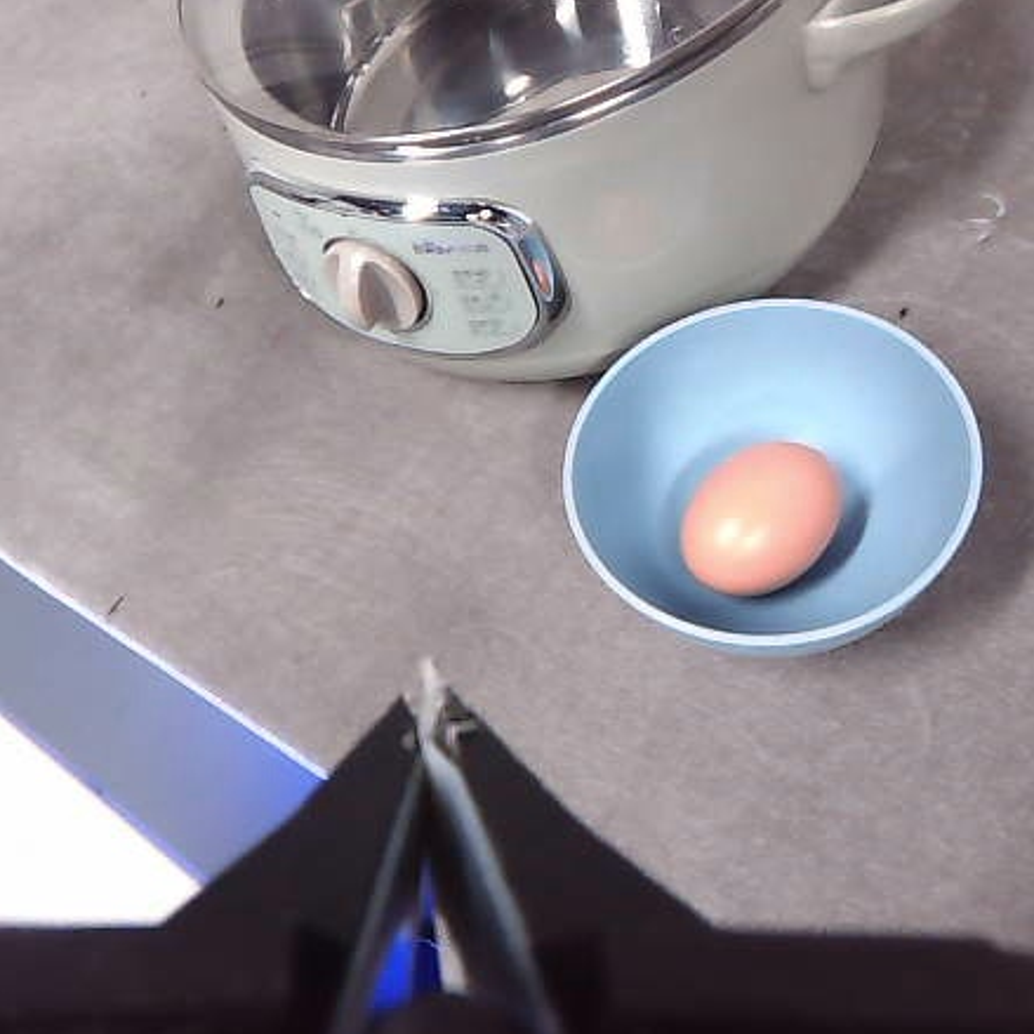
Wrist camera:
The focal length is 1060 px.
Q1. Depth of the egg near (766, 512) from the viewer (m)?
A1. 0.332 m

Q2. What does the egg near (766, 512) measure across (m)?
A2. 0.055 m

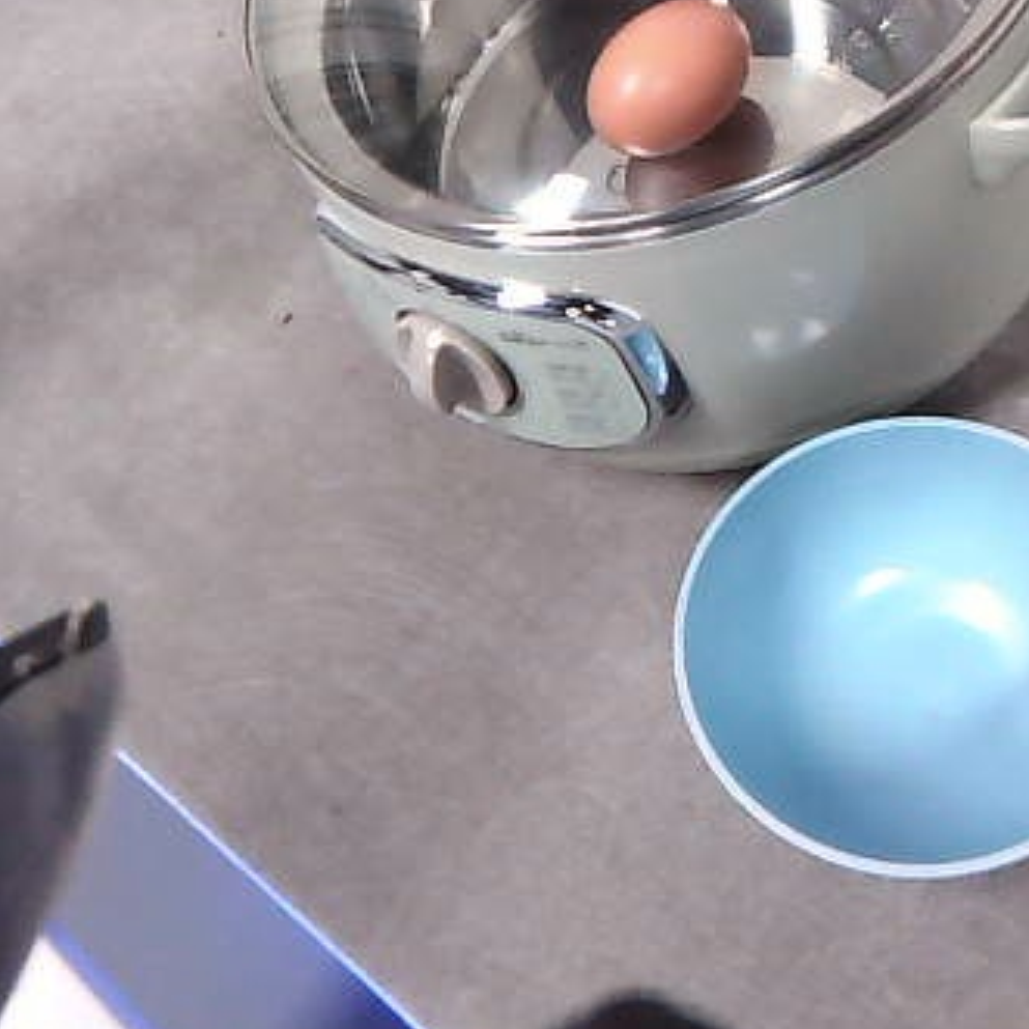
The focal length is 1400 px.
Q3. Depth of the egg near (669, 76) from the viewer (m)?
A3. 0.432 m

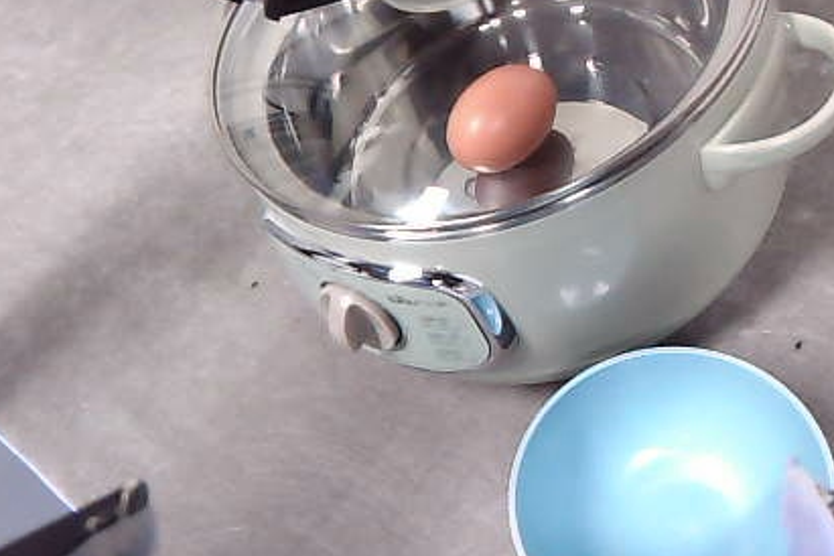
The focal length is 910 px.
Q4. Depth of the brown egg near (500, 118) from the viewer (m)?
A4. 0.418 m

